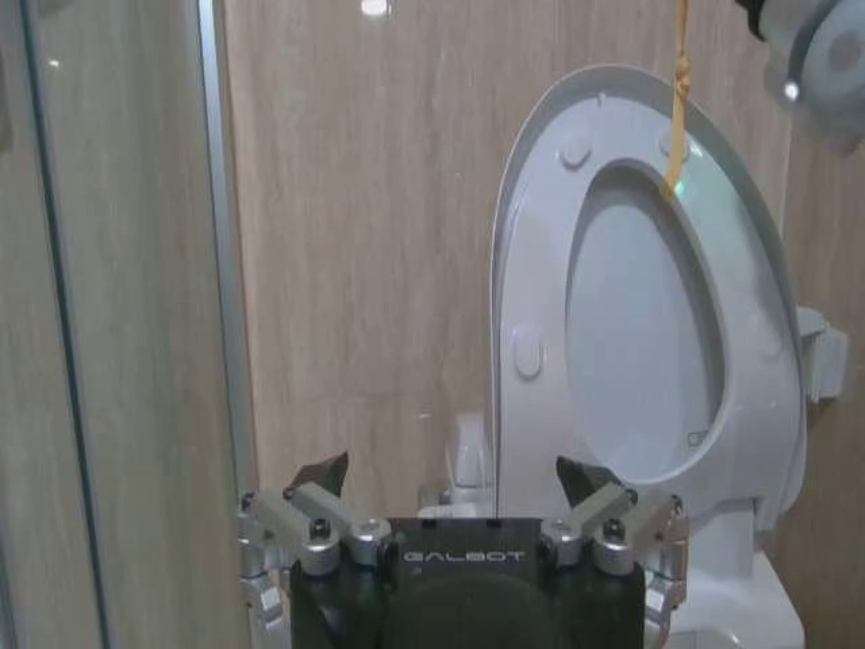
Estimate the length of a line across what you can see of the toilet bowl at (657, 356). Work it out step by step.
True size: about 37.8 cm
Edges: (491, 355), (802, 357)
Apparent size = sqrt((802 - 491)^2 + (357 - 355)^2) = 311 px
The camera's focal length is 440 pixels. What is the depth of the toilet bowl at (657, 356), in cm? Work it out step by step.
Distance from the camera = focal length * true size / apparent size = 440 * 37.8 / 311 = 53.5 cm
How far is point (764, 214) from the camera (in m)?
0.544
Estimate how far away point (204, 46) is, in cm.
71.2
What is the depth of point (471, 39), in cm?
79.5
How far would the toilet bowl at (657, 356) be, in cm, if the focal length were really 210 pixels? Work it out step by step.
Distance from the camera = focal length * true size / apparent size = 210 * 37.8 / 311 = 25.5 cm
